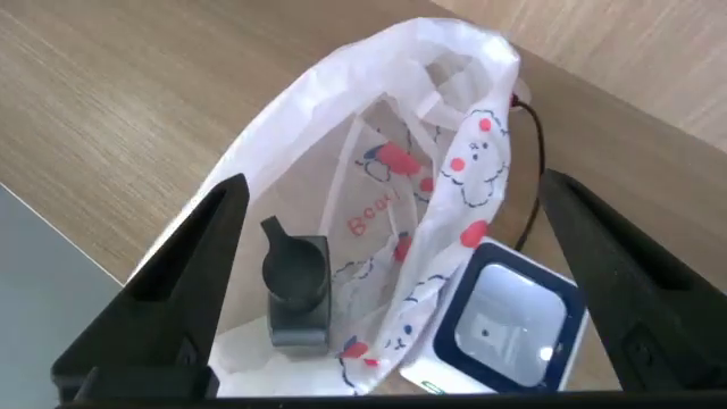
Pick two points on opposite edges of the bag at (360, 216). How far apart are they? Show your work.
Physical span ~ 16.4 cm
Edges: (247, 128), (445, 282)
Span in pixels = sqrt((445 - 247)**2 + (282 - 128)**2) = 251 px
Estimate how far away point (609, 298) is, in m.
0.086
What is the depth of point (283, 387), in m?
0.201
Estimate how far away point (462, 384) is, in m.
0.229
